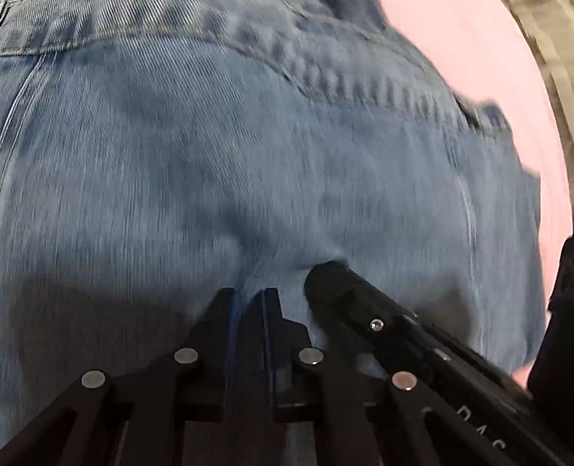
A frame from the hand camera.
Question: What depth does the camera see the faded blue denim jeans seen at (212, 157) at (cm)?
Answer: 14.4 cm

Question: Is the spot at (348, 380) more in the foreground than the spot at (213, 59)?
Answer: yep

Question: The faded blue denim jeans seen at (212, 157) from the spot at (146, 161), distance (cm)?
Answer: 3.4 cm

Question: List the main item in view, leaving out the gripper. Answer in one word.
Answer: Denim

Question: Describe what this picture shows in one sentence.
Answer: A black gripper is close to a piece of blue denim clothing with visible stitching, lying on a pink surface.

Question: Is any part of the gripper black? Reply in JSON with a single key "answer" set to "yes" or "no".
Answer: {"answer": "yes"}

